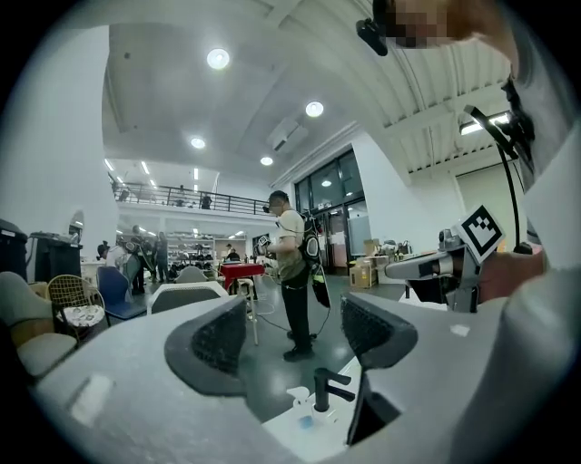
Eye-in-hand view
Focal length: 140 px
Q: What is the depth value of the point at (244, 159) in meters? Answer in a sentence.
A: I'd say 6.33 m.
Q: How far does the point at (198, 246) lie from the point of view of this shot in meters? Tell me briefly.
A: About 4.78 m from the camera.
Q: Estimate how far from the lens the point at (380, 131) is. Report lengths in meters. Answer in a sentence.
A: The depth is 1.34 m.
